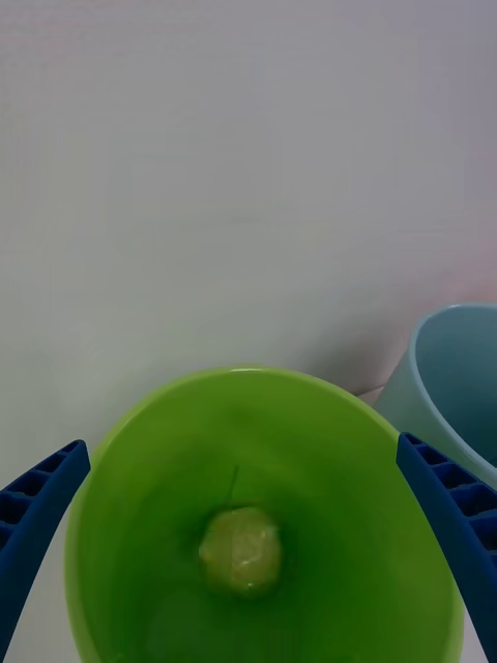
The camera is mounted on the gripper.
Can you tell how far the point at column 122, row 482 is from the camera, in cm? 20.9 cm
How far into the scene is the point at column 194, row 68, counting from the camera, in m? 0.204 m
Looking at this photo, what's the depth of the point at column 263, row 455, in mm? 284 mm
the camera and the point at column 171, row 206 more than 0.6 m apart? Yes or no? no
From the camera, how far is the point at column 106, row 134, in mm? 207 mm
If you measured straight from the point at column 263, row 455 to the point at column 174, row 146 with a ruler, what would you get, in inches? 8.0 in
